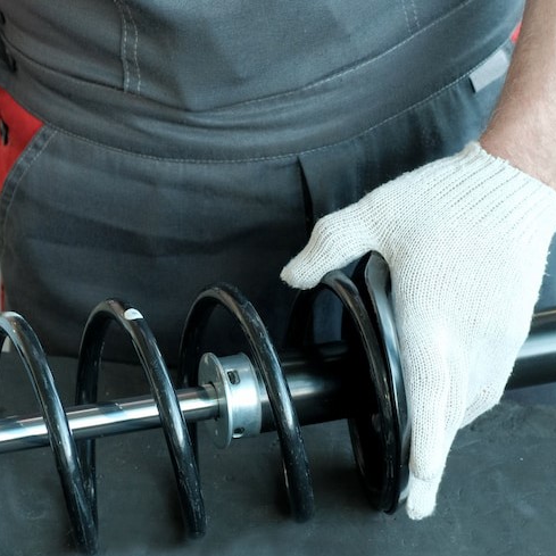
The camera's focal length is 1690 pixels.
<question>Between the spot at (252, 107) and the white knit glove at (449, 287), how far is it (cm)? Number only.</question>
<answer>25.7</answer>
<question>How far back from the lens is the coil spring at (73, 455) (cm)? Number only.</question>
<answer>87.1</answer>
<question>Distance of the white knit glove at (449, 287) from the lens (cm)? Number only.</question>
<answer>92.8</answer>
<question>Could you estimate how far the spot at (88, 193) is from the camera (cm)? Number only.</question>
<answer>118.0</answer>
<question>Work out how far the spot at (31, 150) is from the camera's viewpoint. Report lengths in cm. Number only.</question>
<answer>118.5</answer>
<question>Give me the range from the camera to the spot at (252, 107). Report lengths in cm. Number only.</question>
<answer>112.6</answer>
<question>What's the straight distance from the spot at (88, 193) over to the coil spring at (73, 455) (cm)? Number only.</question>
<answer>34.8</answer>
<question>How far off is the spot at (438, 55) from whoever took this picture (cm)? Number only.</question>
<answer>115.9</answer>
